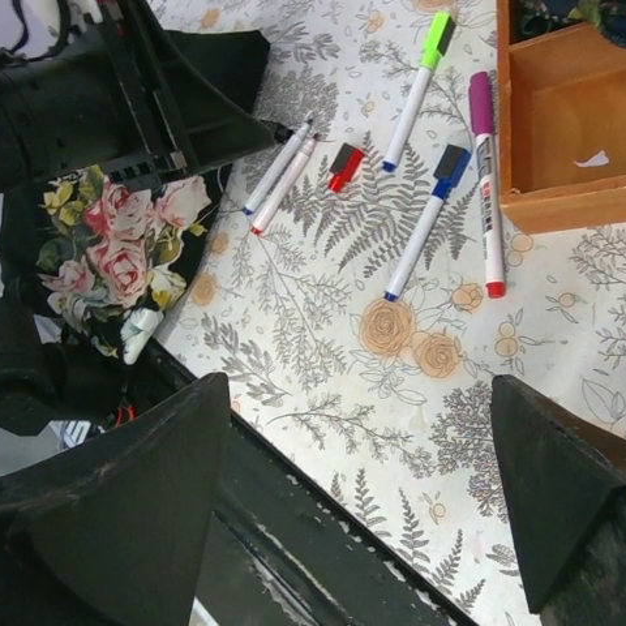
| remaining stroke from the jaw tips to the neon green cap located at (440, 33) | 29.4 cm |
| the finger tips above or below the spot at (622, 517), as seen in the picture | above |
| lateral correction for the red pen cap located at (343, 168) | 1.3 cm left |
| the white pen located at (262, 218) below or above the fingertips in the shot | above |
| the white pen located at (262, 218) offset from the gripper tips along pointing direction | 25.0 cm |
